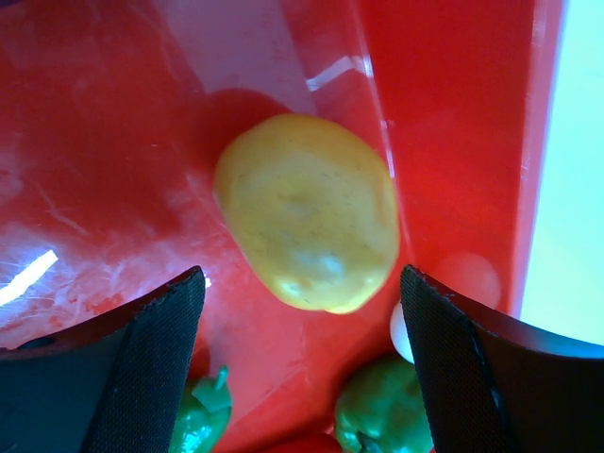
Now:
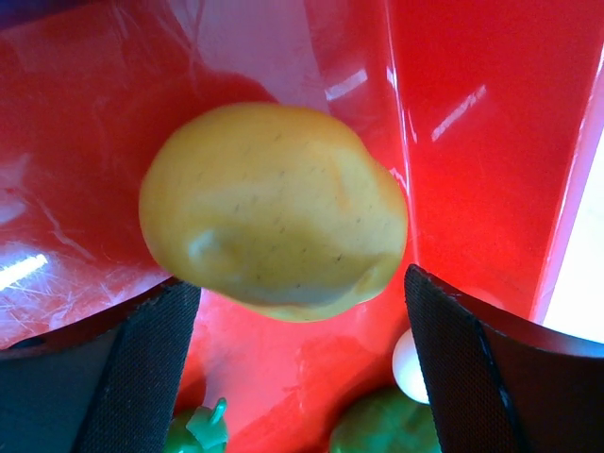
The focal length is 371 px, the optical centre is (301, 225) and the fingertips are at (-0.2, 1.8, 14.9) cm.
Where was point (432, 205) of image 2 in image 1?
[412, 175]
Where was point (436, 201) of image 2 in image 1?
[415, 172]
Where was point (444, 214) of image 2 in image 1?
[423, 182]
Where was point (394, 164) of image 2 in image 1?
[375, 145]
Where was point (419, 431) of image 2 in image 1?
[420, 393]
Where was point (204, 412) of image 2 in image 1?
[208, 380]
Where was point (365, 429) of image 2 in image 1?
[368, 394]
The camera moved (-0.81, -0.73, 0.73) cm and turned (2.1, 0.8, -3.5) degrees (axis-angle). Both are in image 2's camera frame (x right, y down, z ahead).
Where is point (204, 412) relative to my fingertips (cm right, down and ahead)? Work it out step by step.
Match in image 1: (208, 380)
Lens distortion: small
Without the rotation = (208, 380) rotated by (-2.1, -0.8, 3.5) degrees = (191, 391)
Disparity in y = 391 - 412 = -21 px
Pixels from centre = 391 - 225 = 166 px
Depth = (focal length * move down - pixels from centre * move ahead) / disparity = (371 * (-0.73) - 166 * 0.73) / (-21) = (-270.83 - 121.18) / (-21) = -392.01 / (-21) = 18.7 cm
Right of the camera ~ -4.9 cm
Down from the camera ~ 9.6 cm
Offset = (right, down, depth) - fingertips = (-4.9, 9.6, 18.7) - (-0.2, 1.8, 14.9) = (-4.7, 7.8, 3.8) cm
If I closed now, would that point be between the fingertips? no
